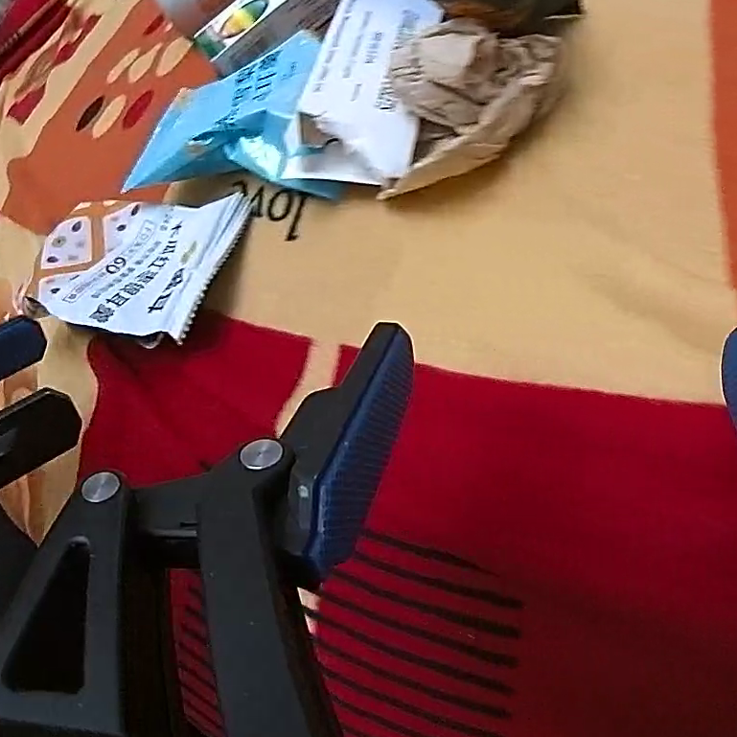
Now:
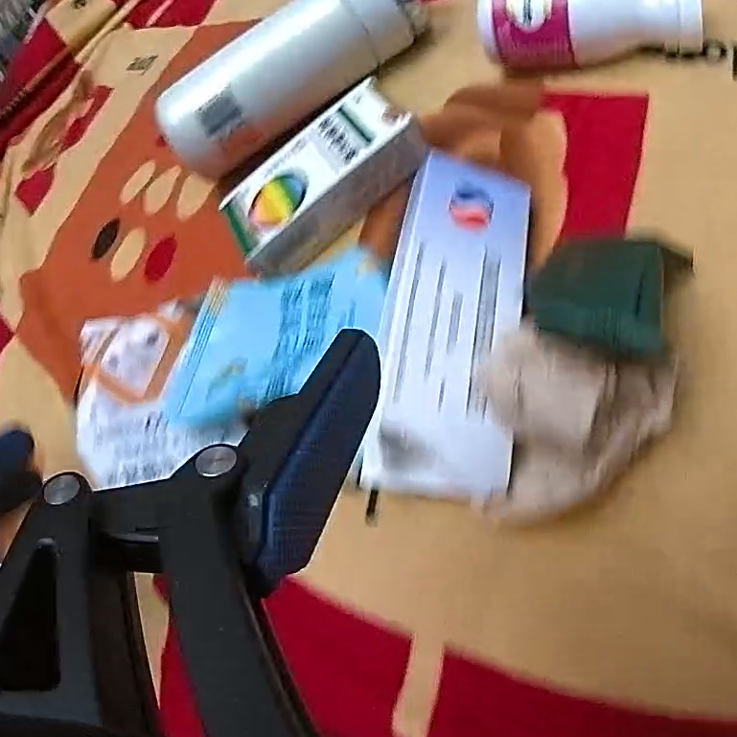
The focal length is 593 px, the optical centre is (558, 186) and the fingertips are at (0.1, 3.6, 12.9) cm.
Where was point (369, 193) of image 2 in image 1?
[320, 9]
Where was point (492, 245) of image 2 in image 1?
[413, 5]
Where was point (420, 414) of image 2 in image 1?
[337, 103]
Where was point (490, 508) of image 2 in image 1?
[394, 186]
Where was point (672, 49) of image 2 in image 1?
out of view
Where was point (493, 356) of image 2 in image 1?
[400, 56]
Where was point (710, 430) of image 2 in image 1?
[595, 115]
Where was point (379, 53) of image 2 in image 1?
out of view
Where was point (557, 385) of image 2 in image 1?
[445, 41]
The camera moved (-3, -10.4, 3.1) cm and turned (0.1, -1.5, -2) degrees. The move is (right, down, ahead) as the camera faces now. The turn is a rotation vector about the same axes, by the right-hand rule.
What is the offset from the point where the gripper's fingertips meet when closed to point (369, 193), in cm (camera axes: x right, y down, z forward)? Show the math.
Match in image 1: (320, 9)
Lens distortion: too large to triangulate
Depth ~ 26.9 cm
Right of the camera ~ -8.9 cm
Down from the camera ~ 0.3 cm
From the fingertips = (right, down, depth) - fingertips = (-8.9, 0.3, 26.9) - (0.1, 3.6, 12.9) = (-9.0, -3.3, 14.0) cm
Between the fingers? no
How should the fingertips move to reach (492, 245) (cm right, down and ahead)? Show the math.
Match in image 1: (413, 5)
Lens distortion: small
Without the rotation = (413, 5) rotated by (-0.1, 1.5, 2) degrees = (436, 3)
Shift in y = 3 - 245 = -242 px
Pixels from centre = 3 - 186 = -183 px
Depth = (focal length * move down - pixels from centre * move ahead) / shift = (593 * (-10.4) - (-183) * 3.1) / (-242) = (-6167.2 - (-567.3)) / (-242) = -5599.9 / (-242) = 23.1 cm
Right of the camera = (x - centre x) * depth / focal length = (492 - 558) * 23.1 / 593 = -2.6 cm
Down from the camera = (y - centre y) * depth / focal length = (245 - 186) * 23.1 / 593 = 2.3 cm
From the fingertips = (right, down, depth) - fingertips = (-2.6, 2.3, 23.1) - (0.1, 3.6, 12.9) = (-2.7, -1.3, 10.2) cm
Between the fingers? no
